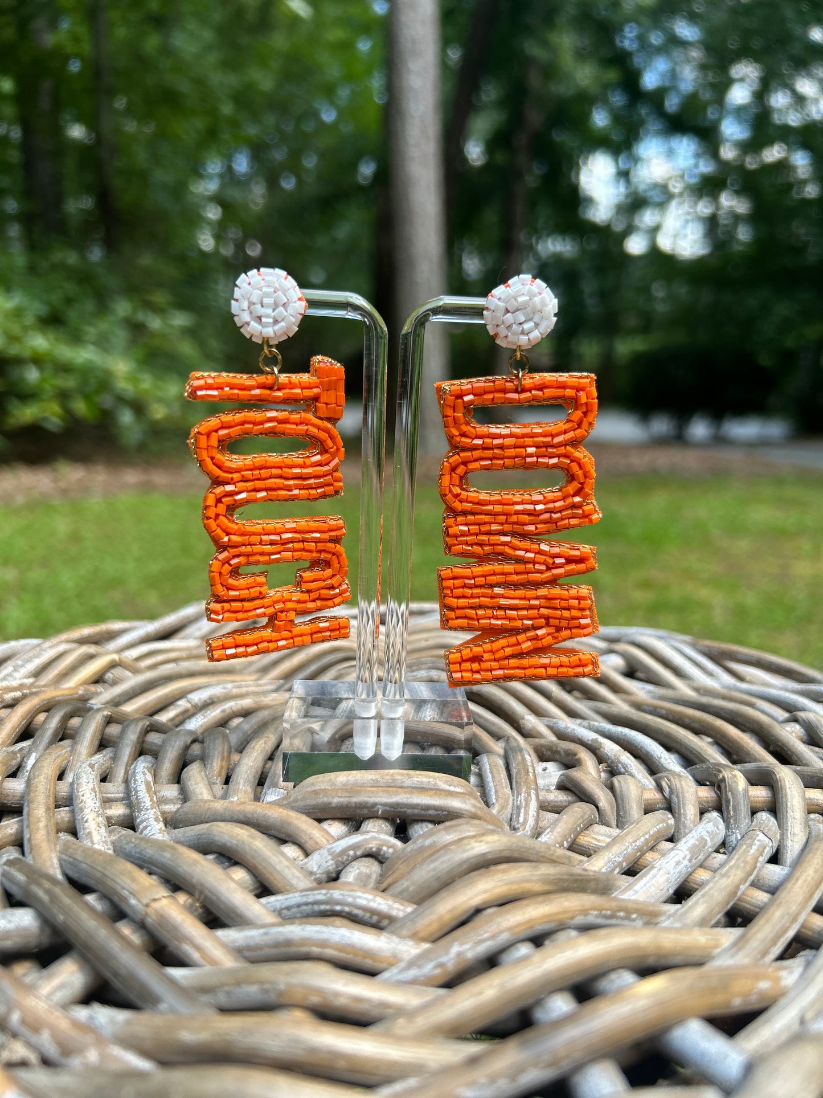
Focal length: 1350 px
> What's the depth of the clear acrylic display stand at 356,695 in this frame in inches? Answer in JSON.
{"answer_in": 11.4}
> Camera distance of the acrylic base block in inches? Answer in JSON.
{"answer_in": 11.0}
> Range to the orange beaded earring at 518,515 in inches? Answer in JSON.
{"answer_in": 11.4}
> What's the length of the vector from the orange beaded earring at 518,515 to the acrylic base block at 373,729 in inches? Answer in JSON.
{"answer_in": 2.2}
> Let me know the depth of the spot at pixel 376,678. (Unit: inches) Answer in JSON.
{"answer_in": 11.5}
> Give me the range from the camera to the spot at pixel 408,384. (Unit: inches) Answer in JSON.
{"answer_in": 11.2}
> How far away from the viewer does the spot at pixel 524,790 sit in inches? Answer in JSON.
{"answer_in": 10.4}
